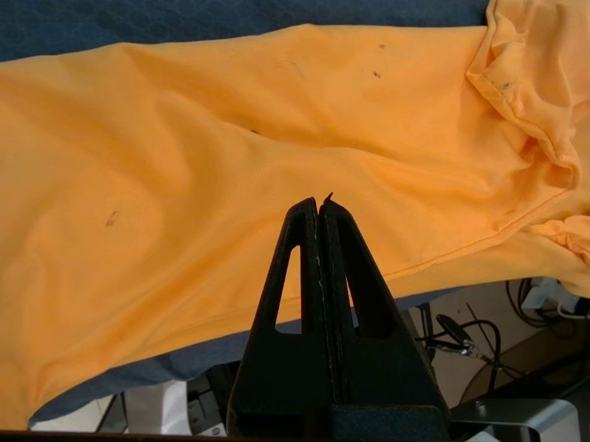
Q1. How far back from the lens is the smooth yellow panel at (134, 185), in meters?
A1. 0.16

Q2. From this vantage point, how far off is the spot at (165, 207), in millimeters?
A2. 168

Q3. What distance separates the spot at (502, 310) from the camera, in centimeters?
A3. 116

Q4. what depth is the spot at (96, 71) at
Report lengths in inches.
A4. 6

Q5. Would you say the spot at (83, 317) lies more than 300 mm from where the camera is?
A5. No

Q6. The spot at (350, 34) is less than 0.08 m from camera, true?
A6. No

